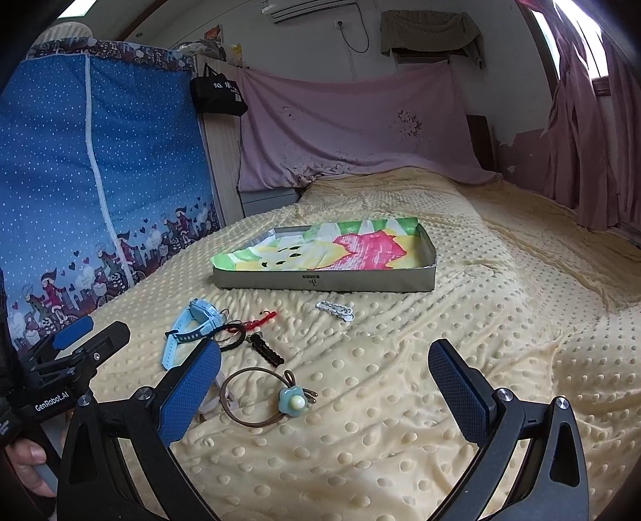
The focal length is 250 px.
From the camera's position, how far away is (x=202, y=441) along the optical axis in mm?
143

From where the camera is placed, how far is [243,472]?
11.8 cm

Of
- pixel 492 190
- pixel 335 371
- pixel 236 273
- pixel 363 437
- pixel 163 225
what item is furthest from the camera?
pixel 492 190

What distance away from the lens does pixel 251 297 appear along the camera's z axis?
353 mm

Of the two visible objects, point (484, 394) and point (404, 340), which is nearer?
point (484, 394)

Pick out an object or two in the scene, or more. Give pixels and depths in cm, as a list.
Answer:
- pale flower [295, 403]: 16.3 cm
- box [325, 281]: 32.8 cm

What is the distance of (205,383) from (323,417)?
0.348 ft

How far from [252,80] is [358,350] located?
223.0 centimetres

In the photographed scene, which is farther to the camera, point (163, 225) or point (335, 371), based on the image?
point (163, 225)

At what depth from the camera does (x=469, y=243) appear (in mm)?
424

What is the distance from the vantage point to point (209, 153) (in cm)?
134.1

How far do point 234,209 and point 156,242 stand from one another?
2.521 feet

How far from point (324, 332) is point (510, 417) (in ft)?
0.743

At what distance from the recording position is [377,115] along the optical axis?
5.017 ft

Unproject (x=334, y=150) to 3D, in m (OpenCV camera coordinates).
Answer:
(0.085, -0.813, 1.539)

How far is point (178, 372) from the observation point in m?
0.077

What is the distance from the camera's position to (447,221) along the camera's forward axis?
57.0 cm

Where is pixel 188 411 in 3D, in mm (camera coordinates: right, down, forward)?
(-50, 53, 71)
